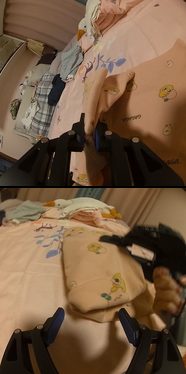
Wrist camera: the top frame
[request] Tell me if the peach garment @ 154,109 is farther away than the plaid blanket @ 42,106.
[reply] No.
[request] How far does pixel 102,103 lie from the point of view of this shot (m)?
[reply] Roughly 0.117 m.
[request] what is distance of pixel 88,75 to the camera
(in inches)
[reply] Roughly 14.9 in.
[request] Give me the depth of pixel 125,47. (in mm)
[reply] Roughly 216 mm.
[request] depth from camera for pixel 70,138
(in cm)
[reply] Roughly 7.2 cm.
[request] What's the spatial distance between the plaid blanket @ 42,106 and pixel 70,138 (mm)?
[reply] Roughly 872 mm.
